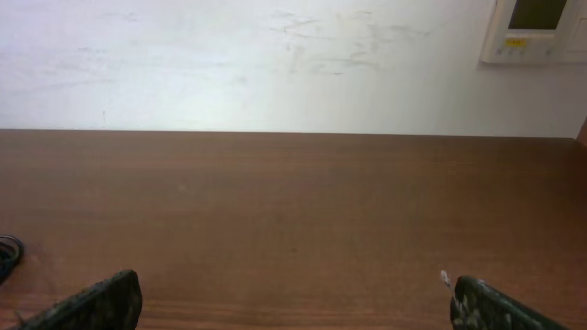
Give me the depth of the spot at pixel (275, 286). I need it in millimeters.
The depth is 305 millimeters.
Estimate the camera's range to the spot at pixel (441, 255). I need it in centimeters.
About 34.3 centimeters.
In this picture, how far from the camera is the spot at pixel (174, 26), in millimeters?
Around 546 millimeters.
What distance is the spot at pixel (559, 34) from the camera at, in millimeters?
About 553 millimeters from the camera.
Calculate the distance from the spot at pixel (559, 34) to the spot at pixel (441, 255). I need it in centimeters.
I'd say 49.0 centimeters.
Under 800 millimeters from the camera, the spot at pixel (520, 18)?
Yes.
